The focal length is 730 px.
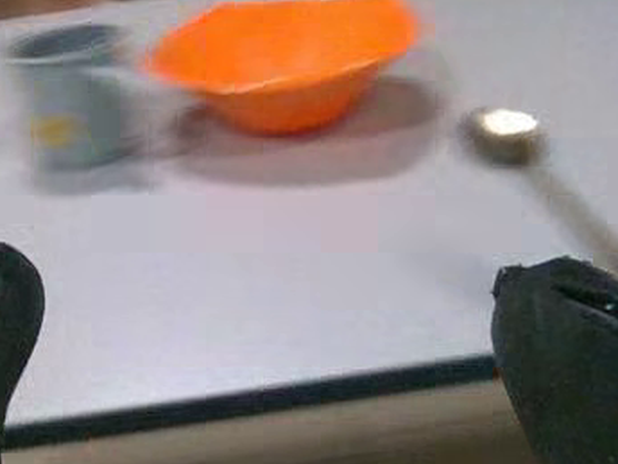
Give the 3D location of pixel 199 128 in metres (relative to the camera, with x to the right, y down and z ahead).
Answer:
(-0.077, -0.072, 0.510)

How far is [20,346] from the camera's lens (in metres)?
0.09

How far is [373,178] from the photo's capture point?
1.442ft

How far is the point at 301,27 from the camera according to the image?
562 mm

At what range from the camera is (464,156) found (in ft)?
1.49

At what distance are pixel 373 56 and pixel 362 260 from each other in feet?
0.69

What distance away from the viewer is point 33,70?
1.407ft

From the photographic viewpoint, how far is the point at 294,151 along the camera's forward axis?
474mm

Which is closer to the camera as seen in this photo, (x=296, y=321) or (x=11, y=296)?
(x=11, y=296)

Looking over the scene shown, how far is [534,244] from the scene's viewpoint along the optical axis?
0.37m

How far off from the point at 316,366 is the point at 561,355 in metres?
0.23

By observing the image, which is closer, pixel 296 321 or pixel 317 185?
pixel 296 321

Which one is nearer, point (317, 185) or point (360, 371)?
point (360, 371)

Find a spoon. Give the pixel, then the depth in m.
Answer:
(540, 169), 0.435 m

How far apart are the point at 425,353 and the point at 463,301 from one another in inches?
1.52

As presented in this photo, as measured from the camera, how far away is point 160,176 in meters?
0.46

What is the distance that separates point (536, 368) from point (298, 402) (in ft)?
0.72

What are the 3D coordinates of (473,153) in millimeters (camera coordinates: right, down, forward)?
(98, -47, 457)
